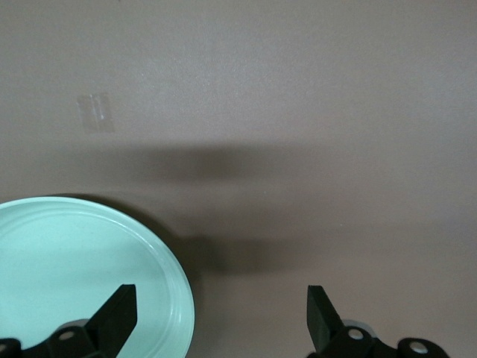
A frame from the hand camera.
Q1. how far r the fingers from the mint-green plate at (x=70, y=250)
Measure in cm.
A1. 14.4

